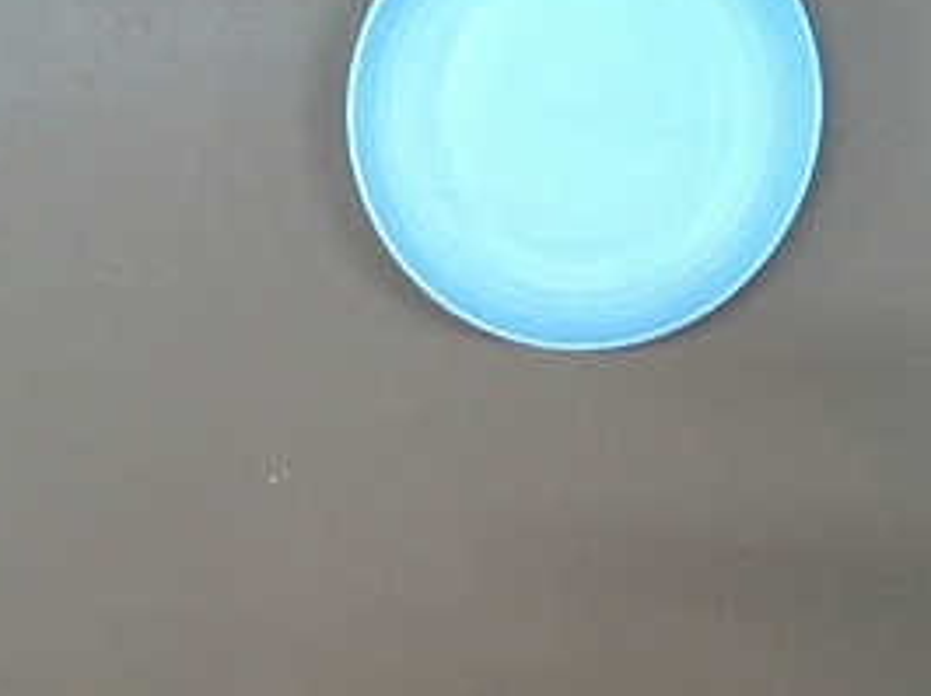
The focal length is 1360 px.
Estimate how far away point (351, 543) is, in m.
0.641
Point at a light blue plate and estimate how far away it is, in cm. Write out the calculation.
Pixel: (582, 110)
Endpoints: (351, 108), (820, 108)
Apparent span = 820 − 351 = 469 px
Actual span ≈ 19.8 cm
Distance = focal length × actual span ÷ apparent span = 1360 × 19.8 ÷ 469 = 57.4 cm
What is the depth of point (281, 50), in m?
0.593
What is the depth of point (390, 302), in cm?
61.5
